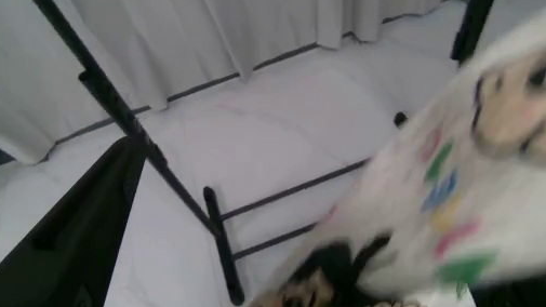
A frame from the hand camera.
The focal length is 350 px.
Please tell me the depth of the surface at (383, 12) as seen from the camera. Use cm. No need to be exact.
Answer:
147
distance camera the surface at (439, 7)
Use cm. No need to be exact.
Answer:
154
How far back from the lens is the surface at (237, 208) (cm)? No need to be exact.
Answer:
117
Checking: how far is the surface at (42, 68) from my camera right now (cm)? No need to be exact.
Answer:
120
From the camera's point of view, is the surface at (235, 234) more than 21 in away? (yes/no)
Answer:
Yes.
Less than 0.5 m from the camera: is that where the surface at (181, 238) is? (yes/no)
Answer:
No.
